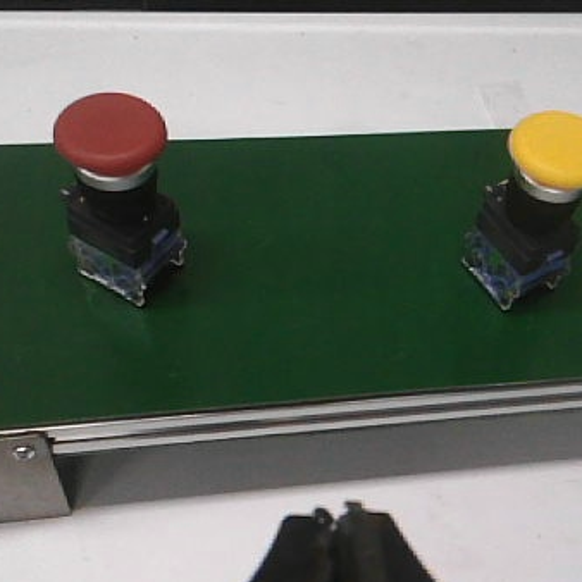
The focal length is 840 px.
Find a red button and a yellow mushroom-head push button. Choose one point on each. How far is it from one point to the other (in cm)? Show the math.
Red button: pixel (111, 133), depth ≈ 28.5 cm
Yellow mushroom-head push button: pixel (524, 240), depth ≈ 32.4 cm
Difference across the image ≈ 15.1 cm
Depth difference = 32.4 − 28.5 = 3.9 cm
Distance = √(difference across the image² + depth difference²) = √(15.1² + 3.9²) = 15.6 cm
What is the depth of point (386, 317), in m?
0.349
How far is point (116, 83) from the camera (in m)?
0.514
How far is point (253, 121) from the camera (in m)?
0.509
